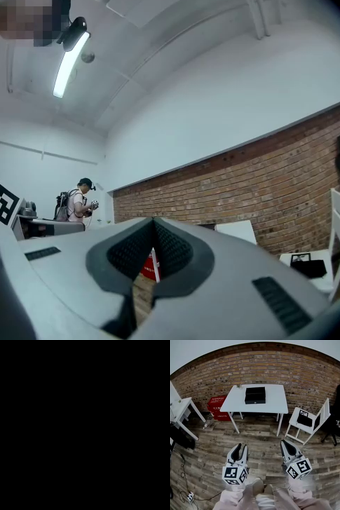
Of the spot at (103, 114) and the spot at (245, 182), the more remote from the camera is the spot at (103, 114).
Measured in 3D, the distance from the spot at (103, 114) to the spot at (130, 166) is 1.58 metres.
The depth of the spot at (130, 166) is 1.70 metres.
